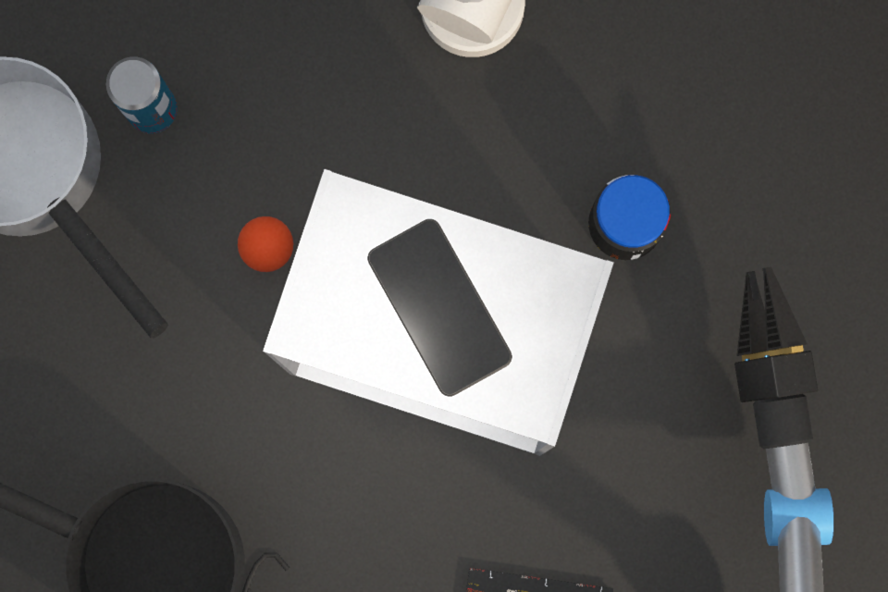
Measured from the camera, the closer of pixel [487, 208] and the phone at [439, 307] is the phone at [439, 307].
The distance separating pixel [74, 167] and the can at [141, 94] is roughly 0.17 meters.
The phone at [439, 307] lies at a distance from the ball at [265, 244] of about 0.32 meters.
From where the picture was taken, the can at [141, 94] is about 2.01 meters away.
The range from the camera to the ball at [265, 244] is 2.07 meters.
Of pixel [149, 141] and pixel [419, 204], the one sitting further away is pixel [149, 141].
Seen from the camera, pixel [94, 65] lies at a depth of 2.15 meters.
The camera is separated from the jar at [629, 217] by 2.04 meters.
